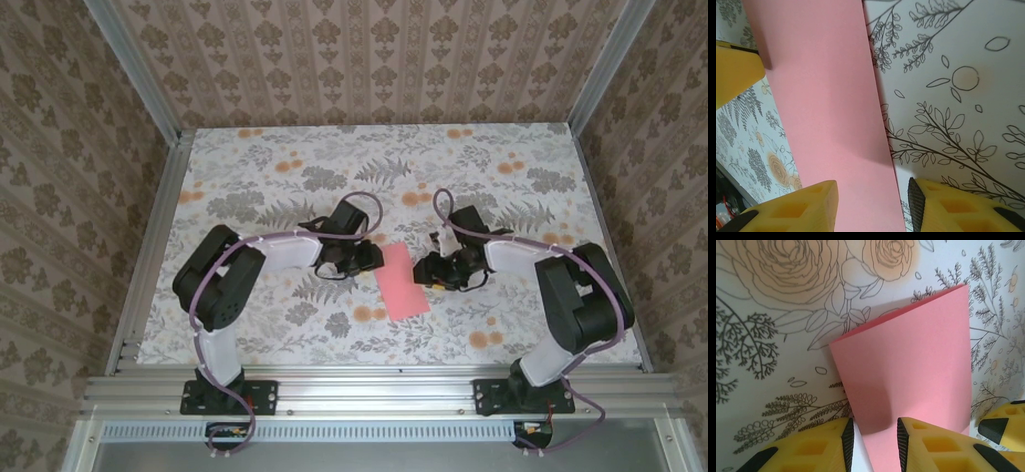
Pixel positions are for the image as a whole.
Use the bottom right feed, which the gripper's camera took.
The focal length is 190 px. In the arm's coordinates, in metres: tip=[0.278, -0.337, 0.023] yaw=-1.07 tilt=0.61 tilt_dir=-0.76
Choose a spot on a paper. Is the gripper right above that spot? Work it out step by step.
Paper: pixel (909, 361)
Spot straight below the gripper: (870, 420)
Offset right in the picture ≈ 0.024 m
Offset up in the picture ≈ 0.028 m
Picture right, in the arm's axes = (cos(yaw), sin(yaw)) = (cos(-1.07), sin(-1.07)) = (0.480, -0.877)
Picture up, in the arm's axes = (-sin(yaw), cos(yaw)) = (0.877, 0.480)
Move = offset right × picture right + offset up × picture up = 0.024 × (0.480, -0.877) + 0.028 × (0.877, 0.480) = (0.036, -0.008) m
New position = tip + move = (0.278, -0.337) + (0.036, -0.008) = (0.314, -0.345) m
Distance to move = √(0.036² + (-0.008)²) = 0.037 m
Lined up (within 0.02 m)? 0.037 ≥ 0.02, so no
